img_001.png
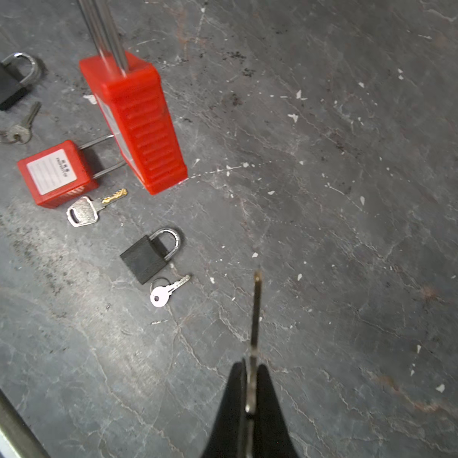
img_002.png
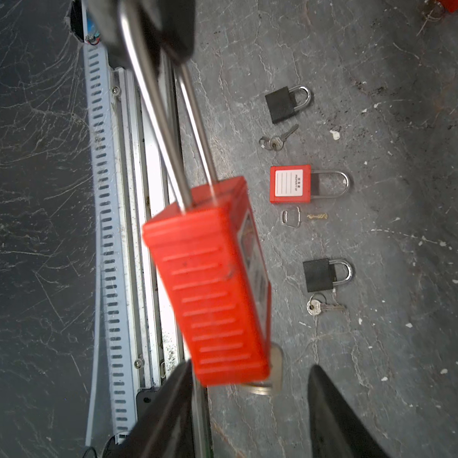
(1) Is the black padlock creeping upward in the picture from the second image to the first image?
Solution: no
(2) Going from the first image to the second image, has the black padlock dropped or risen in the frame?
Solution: risen
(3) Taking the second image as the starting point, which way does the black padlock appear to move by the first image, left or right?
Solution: left
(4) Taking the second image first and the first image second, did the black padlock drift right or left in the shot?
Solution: left
